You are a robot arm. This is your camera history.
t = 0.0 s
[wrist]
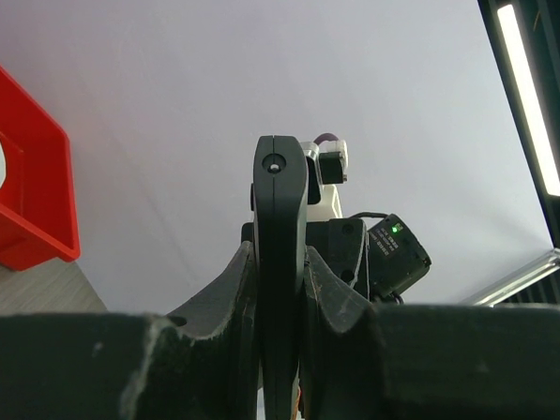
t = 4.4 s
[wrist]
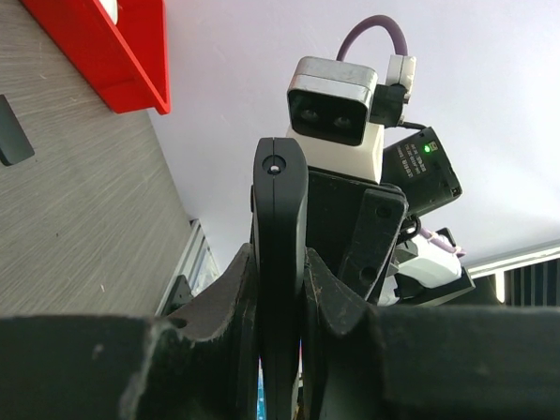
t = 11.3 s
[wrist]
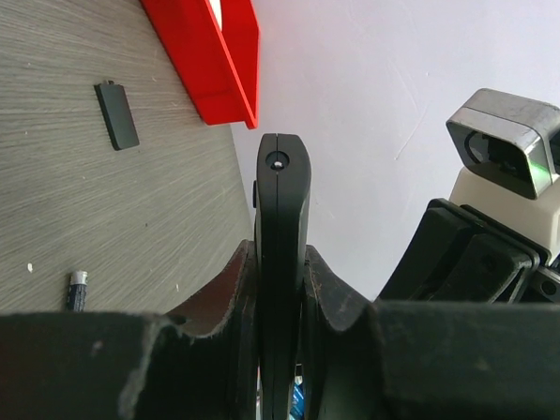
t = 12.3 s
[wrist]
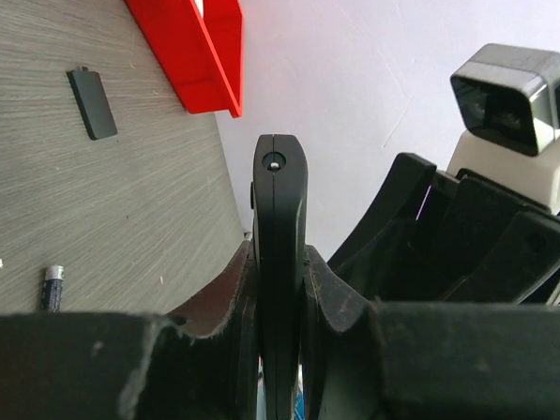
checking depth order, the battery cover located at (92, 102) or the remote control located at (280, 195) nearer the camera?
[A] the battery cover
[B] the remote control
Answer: [B]
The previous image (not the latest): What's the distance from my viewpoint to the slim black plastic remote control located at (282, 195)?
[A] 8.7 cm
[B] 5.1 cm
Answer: [A]
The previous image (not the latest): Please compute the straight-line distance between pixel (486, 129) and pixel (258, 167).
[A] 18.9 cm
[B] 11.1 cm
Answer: [B]
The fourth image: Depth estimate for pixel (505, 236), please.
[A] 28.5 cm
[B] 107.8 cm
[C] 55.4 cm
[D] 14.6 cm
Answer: [D]
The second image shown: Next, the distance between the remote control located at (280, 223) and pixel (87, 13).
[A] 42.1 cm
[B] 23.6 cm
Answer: [A]
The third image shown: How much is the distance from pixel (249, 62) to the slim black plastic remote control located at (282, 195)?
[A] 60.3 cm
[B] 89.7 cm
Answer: [A]
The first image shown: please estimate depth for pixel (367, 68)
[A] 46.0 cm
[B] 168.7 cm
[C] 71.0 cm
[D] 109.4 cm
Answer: [C]
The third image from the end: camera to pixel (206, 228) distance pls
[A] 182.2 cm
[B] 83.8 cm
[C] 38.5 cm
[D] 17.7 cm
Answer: [B]
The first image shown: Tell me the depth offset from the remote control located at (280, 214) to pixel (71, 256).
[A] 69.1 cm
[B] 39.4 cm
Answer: [B]
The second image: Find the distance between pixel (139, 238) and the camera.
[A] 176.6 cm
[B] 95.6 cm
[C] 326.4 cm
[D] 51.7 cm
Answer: [D]
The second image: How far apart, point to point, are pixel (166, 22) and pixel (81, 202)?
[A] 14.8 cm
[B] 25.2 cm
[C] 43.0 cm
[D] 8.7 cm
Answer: [C]
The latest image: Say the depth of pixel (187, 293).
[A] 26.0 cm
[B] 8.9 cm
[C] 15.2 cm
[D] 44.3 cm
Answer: [D]
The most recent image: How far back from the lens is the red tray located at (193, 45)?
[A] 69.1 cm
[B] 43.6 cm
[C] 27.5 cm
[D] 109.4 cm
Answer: [B]
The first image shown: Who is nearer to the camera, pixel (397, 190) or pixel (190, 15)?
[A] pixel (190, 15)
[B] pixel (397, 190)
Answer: [A]
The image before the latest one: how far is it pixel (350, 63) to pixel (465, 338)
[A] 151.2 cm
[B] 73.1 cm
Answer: [B]
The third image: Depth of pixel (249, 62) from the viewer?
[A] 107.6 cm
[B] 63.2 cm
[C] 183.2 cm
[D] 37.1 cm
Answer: [B]
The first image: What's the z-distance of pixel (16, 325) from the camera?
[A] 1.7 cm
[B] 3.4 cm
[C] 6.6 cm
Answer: [B]
